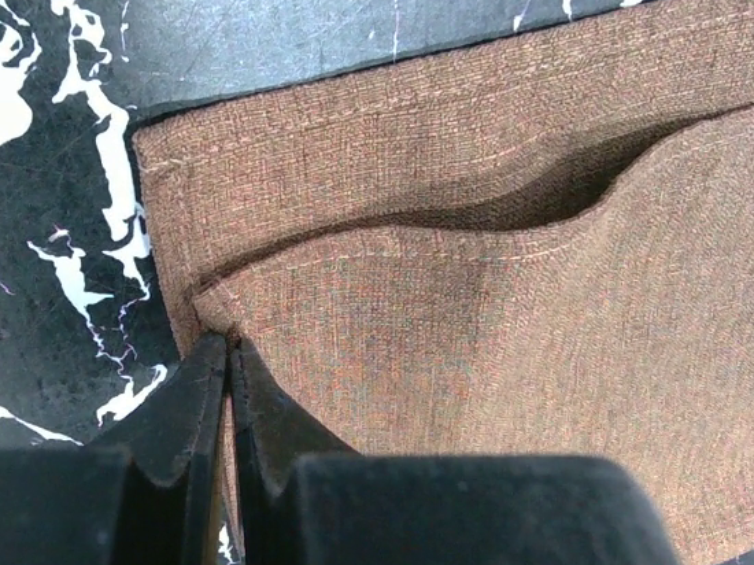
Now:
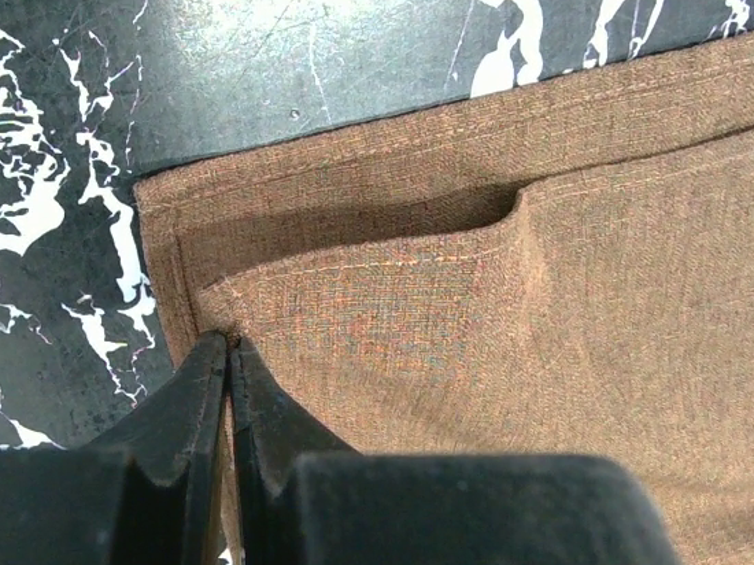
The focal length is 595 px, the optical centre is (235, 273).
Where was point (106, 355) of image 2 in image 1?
[86, 309]
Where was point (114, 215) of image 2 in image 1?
[102, 122]
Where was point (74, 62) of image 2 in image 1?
out of view
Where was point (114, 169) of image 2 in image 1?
[104, 54]
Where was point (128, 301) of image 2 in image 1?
[117, 239]
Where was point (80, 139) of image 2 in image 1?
[56, 5]
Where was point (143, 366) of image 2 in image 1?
[133, 324]
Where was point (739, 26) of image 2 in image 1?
out of view
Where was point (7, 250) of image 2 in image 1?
out of view
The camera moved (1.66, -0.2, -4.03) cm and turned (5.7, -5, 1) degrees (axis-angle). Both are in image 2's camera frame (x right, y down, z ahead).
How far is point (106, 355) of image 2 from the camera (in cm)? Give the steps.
In image 1: (86, 309)
Lens distortion: small
Without the rotation = (86, 309) rotated by (-5.7, 5, -1) degrees = (140, 370)
Parallax in x = 140 − 106 = 34 px
Pixels from centre = 140 − 235 = -95 px
Depth = (focal length × move right − pixels from centre × move ahead) ÷ parallax = (595 × 1.66 − (-95) × (-4.03)) ÷ 34 = (987.7 − 382.85) ÷ 34 = 604.85 ÷ 34 = 17.8 cm
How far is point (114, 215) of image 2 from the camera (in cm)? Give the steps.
In image 1: (102, 122)
Lens distortion: small
Without the rotation = (102, 122) rotated by (-5.7, 5, -1) degrees = (156, 187)
Parallax in x = 156 − 114 = 42 px
Pixels from centre = 156 − 235 = -79 px
Depth = (focal length × move right − pixels from centre × move ahead) ÷ parallax = (595 × 1.66 − (-79) × (-4.03)) ÷ 42 = (987.7 − 318.37) ÷ 42 = 669.33 ÷ 42 = 15.9 cm
